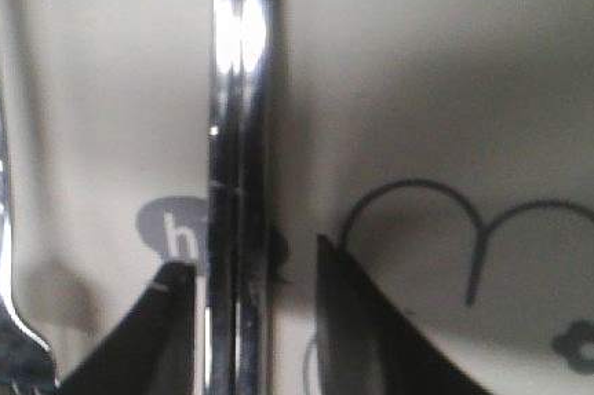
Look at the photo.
In this image, how far are the gripper's fingertips from the utensil @ (237, 347)? A rough figure will do. Spell it out.
Three centimetres.
